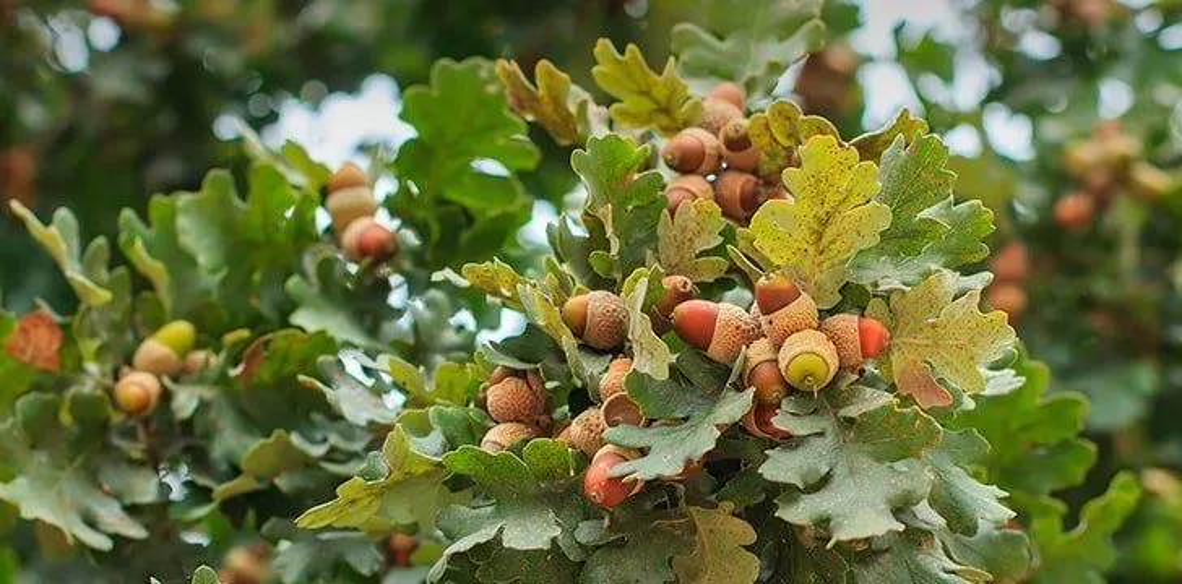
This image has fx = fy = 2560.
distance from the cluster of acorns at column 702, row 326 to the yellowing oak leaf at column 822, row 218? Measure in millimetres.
49 millimetres.
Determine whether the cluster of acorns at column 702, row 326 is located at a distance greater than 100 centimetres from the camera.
No.
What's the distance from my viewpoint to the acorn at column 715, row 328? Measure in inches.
29.9 inches.
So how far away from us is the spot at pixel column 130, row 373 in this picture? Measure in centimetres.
96.7 centimetres.
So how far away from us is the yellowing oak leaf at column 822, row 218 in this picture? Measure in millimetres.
743 millimetres.
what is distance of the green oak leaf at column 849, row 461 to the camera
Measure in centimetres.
73.1 centimetres.
